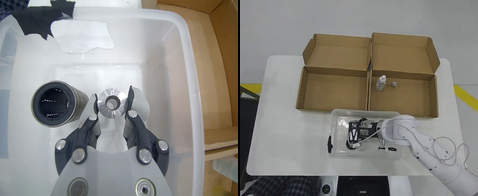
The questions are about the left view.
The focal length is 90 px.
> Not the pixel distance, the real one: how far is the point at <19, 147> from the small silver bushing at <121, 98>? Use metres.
0.143
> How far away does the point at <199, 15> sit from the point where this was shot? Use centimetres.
20.5
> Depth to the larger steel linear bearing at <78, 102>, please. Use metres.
0.100
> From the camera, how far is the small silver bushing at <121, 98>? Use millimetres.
113
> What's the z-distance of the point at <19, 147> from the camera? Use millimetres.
103
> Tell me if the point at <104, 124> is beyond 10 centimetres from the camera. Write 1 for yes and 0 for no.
1
